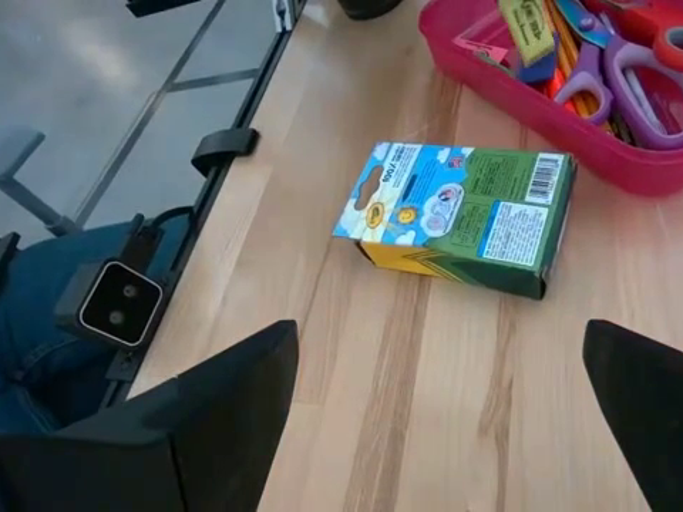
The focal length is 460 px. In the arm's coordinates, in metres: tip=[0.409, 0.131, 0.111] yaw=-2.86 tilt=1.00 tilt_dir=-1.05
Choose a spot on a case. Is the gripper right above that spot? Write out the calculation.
Case: pixel (679, 128)
Spot straight below the gripper: (511, 441)
Offset right in the image ≈ 0.107 m
Offset up in the image ≈ 0.142 m
Image right, in the arm's axes = (cos(yaw), sin(yaw)) = (cos(-2.86), sin(-2.86)) = (-0.961, -0.278)
Image up, in the arm's axes = (-sin(yaw), cos(yaw)) = (0.278, -0.961)
Move = offset right · image right + offset up · image up = 0.107 · (-0.961, -0.278) + 0.142 · (0.278, -0.961) = (-0.063, -0.166) m
New position = tip + move = (0.409, 0.131) + (-0.063, -0.166) = (0.346, -0.035) m
Distance to move = √((-0.063)² + (-0.166)²) = 0.178 m
Lined up (within 0.02 m)? 0.178 ≥ 0.02, so no
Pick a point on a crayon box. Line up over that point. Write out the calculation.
Crayon box: pixel (464, 215)
Spot straight below the gripper: (511, 441)
Offset right in the image ≈ -0.006 m
Offset up in the image ≈ 0.105 m
Image right, in the arm's axes = (cos(yaw), sin(yaw)) = (cos(-2.86), sin(-2.86)) = (-0.961, -0.278)
Image up, in the arm's axes = (-sin(yaw), cos(yaw)) = (0.278, -0.961)
Move = offset right · image right + offset up · image up = -0.006 · (-0.961, -0.278) + 0.105 · (0.278, -0.961) = (0.035, -0.099) m
New position = tip + move = (0.409, 0.131) + (0.035, -0.099) = (0.444, 0.032) m
Distance to move = √(0.035² + (-0.099)²) = 0.105 m
Lined up before moving (within 0.02 m)? 0.105 ≥ 0.02, so no
